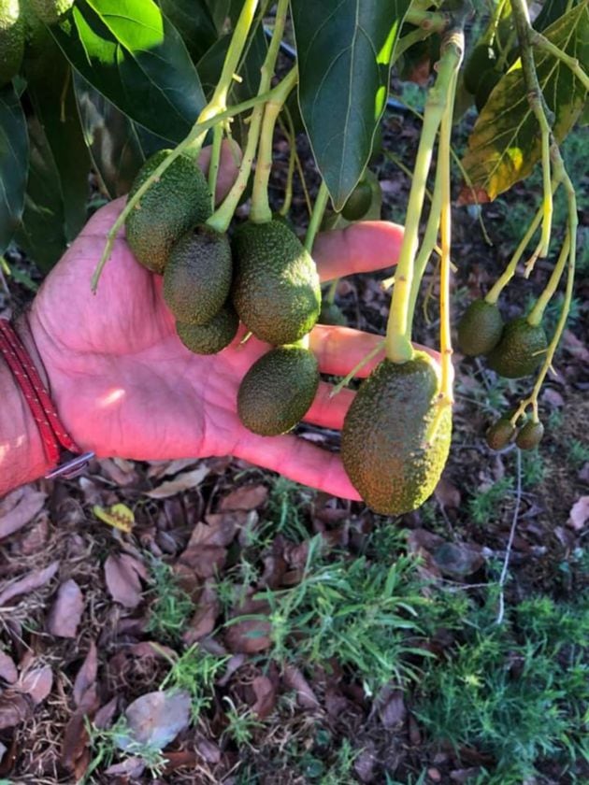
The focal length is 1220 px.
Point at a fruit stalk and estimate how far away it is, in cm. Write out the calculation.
Location: (417, 205)
Endpoints: (392, 359), (453, 31)
Size in the image = sqrt((453 - 392)**2 + (359 - 31)**2) = 334 px
True size ~ 16.1 cm
Distance from the camera = focal length * true size / size in the image = 1220 * 16.1 / 334 = 58.8 cm
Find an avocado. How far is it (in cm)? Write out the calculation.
Location: (397, 435)
Endpoints: (386, 514), (418, 351)
Size in the image = sqrt((418 - 386)**2 + (514 - 351)**2) = 166 px
True size ~ 8.4 cm
Distance from the camera = focal length * true size / size in the image = 1220 * 8.4 / 166 = 61.7 cm
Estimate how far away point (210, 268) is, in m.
0.626
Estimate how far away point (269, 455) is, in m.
0.896
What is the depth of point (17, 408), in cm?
82.1
